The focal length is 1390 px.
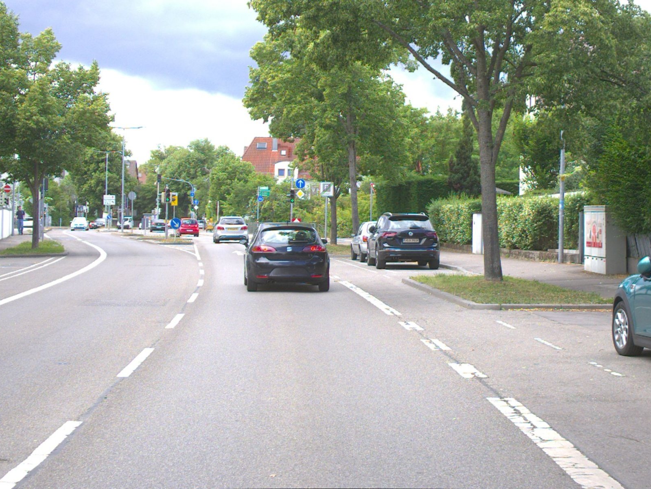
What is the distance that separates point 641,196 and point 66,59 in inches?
1178

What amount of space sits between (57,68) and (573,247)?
24.7 meters

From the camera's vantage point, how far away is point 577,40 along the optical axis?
84.6 ft

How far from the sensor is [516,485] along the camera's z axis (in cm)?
812

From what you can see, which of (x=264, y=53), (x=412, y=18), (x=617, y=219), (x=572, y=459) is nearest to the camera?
(x=572, y=459)

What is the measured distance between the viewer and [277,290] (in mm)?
28682

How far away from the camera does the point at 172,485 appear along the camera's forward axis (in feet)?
26.7

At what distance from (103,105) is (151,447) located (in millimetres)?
45017

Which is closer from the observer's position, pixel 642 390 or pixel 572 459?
pixel 572 459

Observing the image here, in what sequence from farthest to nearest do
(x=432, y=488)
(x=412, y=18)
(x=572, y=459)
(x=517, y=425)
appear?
(x=412, y=18), (x=517, y=425), (x=572, y=459), (x=432, y=488)

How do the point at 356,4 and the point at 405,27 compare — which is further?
the point at 405,27

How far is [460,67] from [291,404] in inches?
803

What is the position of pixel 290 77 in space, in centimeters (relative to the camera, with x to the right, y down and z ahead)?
(-129, -606, 5102)

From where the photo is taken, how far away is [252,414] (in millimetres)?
10954

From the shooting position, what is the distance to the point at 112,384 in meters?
13.0

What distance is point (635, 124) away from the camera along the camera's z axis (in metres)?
26.5

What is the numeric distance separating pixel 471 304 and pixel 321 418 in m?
13.9

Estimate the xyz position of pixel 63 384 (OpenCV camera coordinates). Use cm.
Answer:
(-243, 129, 1295)

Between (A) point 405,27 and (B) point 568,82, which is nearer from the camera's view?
(B) point 568,82

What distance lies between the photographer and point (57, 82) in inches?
2064

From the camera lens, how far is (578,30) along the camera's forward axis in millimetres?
24474

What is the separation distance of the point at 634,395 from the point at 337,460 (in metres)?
4.17

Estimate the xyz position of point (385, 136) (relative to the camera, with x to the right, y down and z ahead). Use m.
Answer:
(2.35, -4.16, 54.15)
